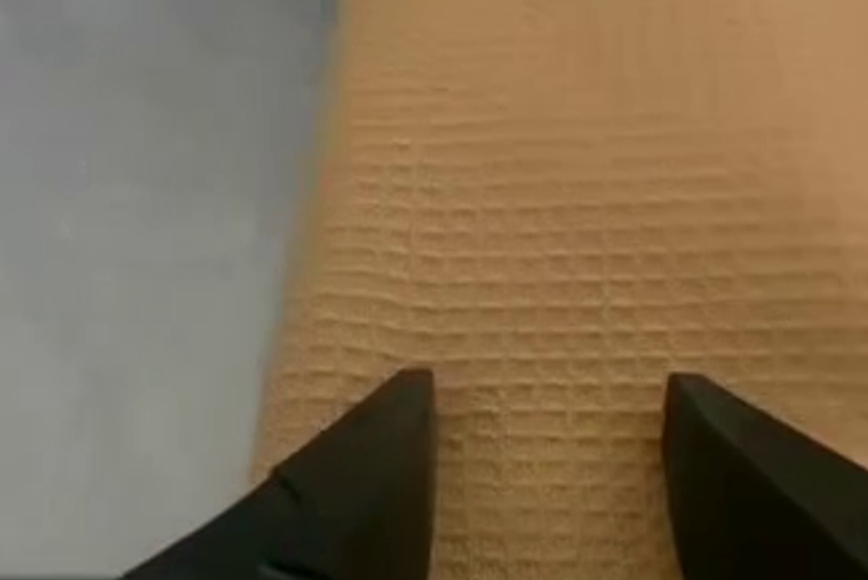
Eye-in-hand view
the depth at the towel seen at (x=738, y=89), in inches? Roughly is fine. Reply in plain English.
Approximately 6 inches.

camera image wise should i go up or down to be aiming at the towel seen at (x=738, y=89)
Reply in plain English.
Head up to aim at the towel seen at (x=738, y=89).

